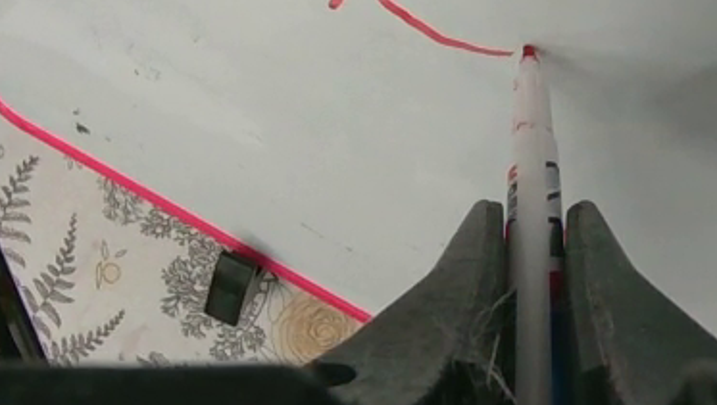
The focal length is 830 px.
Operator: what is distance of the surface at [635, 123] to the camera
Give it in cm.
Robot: 18.7
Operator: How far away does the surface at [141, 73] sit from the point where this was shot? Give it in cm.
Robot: 28.6
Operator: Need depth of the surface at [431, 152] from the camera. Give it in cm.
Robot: 23.1
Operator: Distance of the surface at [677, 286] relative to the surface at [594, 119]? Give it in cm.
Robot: 5.5
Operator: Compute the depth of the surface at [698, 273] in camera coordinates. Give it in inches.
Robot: 8.1
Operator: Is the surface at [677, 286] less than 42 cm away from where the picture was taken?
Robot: Yes.
